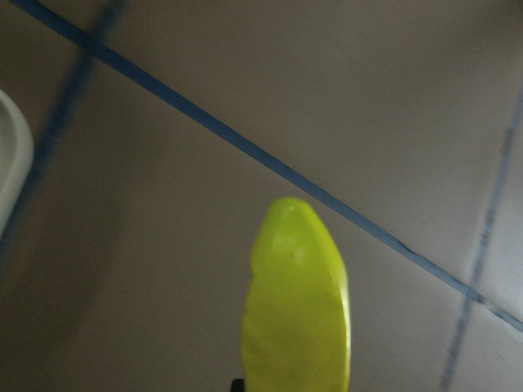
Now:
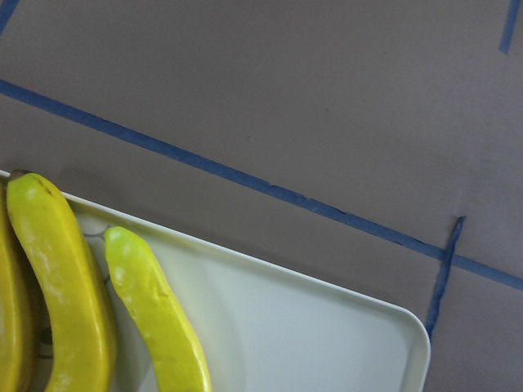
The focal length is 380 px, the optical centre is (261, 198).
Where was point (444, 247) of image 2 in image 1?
out of view
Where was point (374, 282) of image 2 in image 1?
out of view
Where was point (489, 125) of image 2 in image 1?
out of view
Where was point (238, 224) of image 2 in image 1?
out of view
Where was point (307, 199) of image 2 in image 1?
out of view
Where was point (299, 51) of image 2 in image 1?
out of view
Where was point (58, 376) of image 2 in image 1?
out of view
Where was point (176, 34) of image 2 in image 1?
out of view
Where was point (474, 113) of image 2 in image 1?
out of view
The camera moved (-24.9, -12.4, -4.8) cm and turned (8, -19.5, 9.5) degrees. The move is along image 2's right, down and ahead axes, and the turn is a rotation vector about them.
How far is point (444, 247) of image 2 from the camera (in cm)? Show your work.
Match in image 1: out of view, so can't triangulate
Depth by eye ≈ 32.4 cm
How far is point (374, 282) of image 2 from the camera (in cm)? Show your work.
Match in image 1: out of view, so can't triangulate
Depth by eye ≈ 30.9 cm
